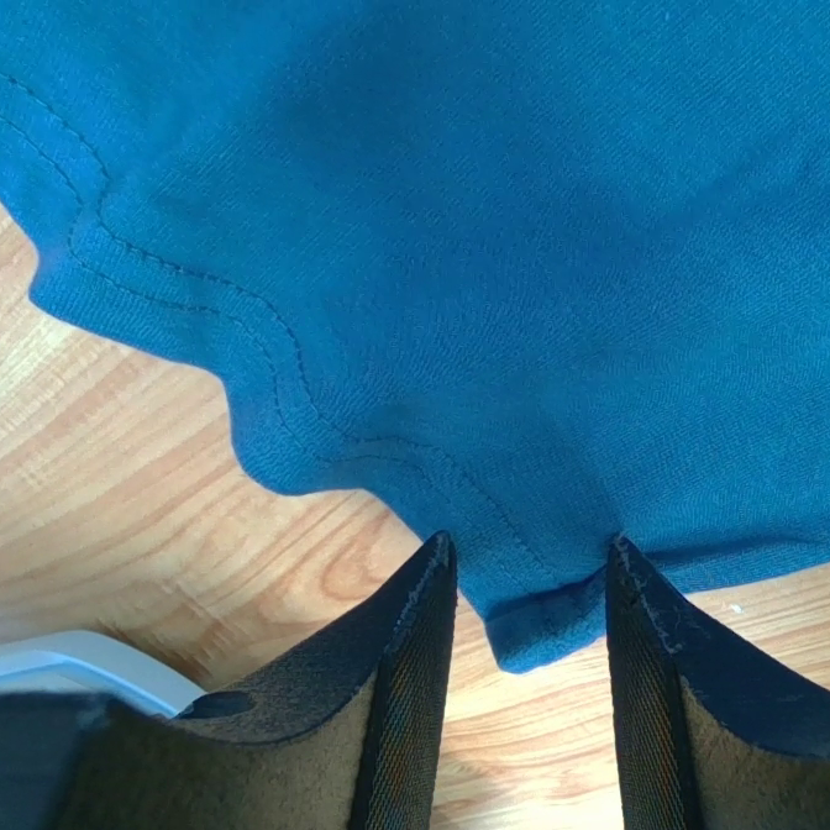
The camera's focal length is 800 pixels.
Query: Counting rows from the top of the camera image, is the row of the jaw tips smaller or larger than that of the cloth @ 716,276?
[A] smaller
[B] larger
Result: [B]
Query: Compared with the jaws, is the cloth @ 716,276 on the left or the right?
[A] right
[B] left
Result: [A]
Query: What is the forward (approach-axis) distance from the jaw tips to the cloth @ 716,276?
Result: 1.2 cm
